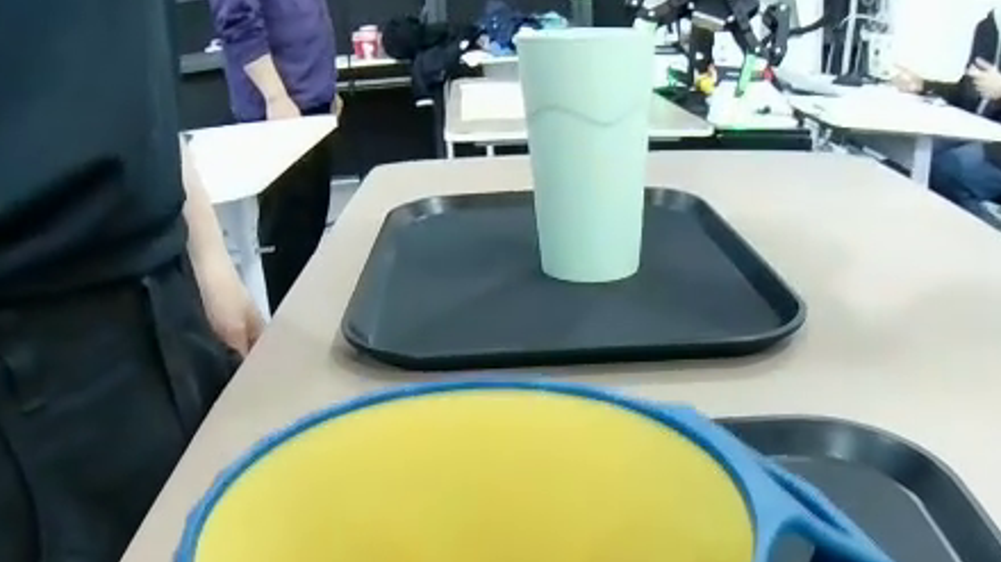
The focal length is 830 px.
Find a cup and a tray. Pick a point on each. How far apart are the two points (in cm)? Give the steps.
Cup: pixel (583, 76), depth ≈ 46.4 cm
Tray: pixel (456, 296), depth ≈ 50.9 cm
Difference across the image ≈ 14.9 cm
Depth difference = 50.9 − 46.4 = 4.5 cm
Straight-line distance = √(difference across the image² + depth difference²) = √(14.9² + 4.5²) = 15.6 cm
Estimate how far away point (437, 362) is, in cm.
42.5
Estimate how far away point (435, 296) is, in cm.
51.1
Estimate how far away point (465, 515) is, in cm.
14.1
